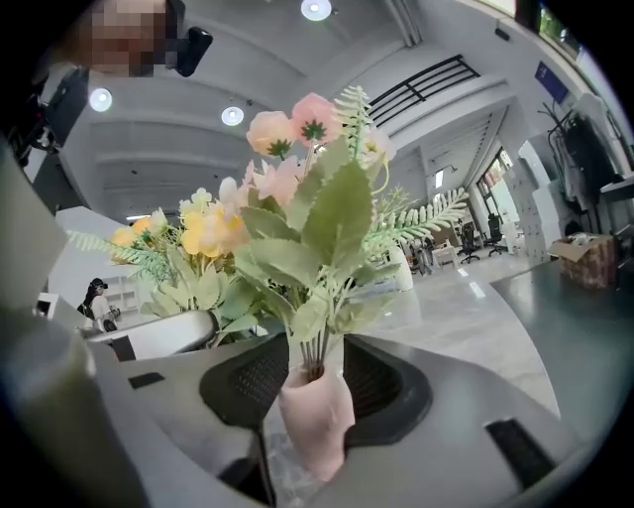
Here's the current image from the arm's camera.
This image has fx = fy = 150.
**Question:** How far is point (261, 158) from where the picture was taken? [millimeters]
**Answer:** roughly 4303 millimeters

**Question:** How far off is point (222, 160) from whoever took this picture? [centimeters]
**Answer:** roughly 417.7 centimeters

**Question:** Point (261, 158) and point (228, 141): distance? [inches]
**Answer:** roughly 48.4 inches

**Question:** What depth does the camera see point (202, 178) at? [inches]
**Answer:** roughly 174.4 inches

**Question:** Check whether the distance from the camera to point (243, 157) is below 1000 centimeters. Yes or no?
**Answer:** yes

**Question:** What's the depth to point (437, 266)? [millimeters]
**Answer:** roughly 3174 millimeters

